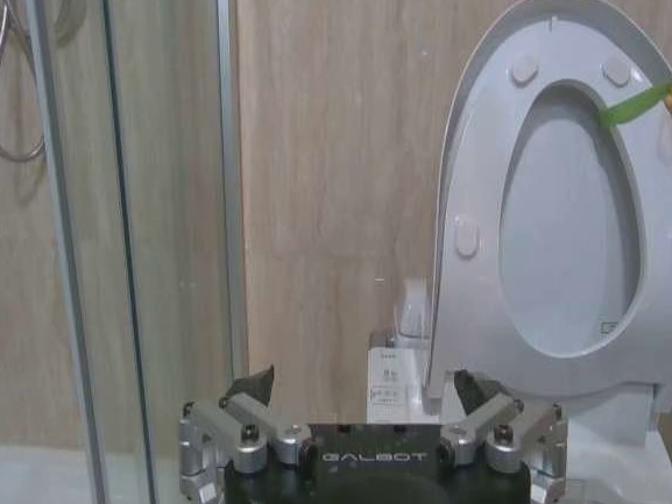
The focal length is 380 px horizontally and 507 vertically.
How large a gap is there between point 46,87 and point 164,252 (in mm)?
235

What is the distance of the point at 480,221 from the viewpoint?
0.54 meters

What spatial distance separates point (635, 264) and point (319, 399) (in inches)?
26.72

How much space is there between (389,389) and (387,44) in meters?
0.56

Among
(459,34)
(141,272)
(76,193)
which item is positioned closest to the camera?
(76,193)

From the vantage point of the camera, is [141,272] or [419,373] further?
[419,373]

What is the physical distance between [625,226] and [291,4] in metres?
0.72

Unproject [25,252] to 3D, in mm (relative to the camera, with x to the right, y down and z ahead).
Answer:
(-764, 0, 954)

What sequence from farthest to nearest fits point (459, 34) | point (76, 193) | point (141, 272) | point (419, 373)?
point (459, 34) → point (419, 373) → point (141, 272) → point (76, 193)

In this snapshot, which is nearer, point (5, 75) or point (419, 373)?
point (419, 373)

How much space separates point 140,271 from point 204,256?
25.6 centimetres

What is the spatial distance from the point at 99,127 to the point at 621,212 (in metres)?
0.73

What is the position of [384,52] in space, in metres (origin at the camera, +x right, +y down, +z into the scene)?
(0.107, -0.329, 0.834)

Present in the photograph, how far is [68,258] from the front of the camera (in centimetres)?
41.7

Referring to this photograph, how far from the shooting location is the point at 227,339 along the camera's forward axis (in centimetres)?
90.1

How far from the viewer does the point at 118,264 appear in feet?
1.54

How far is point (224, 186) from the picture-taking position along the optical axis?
82.9 centimetres

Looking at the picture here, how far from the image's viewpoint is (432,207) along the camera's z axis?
0.86m

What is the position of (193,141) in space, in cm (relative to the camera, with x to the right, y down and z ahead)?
(-26.9, -15.7, 72.9)

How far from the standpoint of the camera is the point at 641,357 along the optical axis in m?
0.51

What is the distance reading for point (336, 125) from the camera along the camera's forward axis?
2.828 ft

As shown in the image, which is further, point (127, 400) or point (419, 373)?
point (419, 373)

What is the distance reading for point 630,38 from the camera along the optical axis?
0.56m
